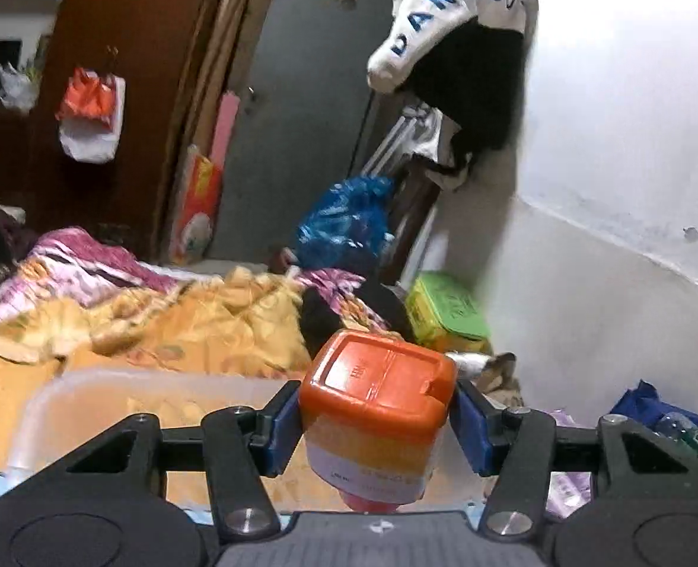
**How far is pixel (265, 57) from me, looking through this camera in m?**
2.223 metres

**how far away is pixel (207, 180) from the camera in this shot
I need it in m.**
2.326 metres

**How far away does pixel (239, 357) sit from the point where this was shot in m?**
0.892 metres

